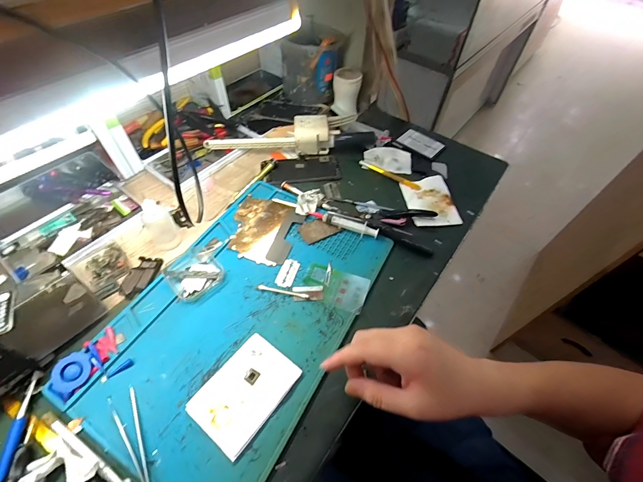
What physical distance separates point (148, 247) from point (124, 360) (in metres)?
0.160

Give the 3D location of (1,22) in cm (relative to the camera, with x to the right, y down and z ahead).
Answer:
(-20.3, -13.9, 19.9)

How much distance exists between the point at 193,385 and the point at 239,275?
0.457 ft

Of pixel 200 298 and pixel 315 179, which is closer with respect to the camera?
pixel 200 298

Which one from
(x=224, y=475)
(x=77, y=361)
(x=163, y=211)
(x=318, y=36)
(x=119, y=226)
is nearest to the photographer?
(x=224, y=475)

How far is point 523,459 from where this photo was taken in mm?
582

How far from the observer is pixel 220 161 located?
55.4 cm

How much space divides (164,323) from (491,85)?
2506 millimetres

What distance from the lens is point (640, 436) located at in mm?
276

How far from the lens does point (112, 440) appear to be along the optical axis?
30.2cm

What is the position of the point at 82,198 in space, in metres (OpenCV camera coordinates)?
(-0.367, -0.066, 0.480)

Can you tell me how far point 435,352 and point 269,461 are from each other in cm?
18.9

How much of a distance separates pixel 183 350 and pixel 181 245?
16.4 cm

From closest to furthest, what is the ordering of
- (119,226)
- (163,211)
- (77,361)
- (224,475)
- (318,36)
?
(224,475), (77,361), (163,211), (119,226), (318,36)

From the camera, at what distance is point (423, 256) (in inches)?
17.45

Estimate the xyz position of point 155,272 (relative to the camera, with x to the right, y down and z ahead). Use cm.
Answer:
(-22.0, 4.2, 41.5)

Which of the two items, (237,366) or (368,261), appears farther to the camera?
(368,261)

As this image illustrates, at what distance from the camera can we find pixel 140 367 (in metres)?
0.347

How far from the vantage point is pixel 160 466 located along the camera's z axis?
29.3cm

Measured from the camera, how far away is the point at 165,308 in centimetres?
38.6

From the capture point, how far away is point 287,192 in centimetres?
51.1

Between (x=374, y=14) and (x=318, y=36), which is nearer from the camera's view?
(x=374, y=14)

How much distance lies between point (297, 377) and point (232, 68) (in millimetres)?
734
